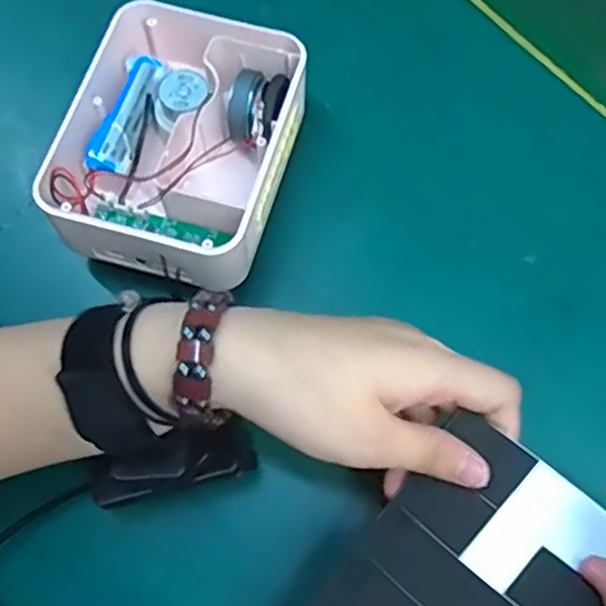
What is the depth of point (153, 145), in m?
0.312
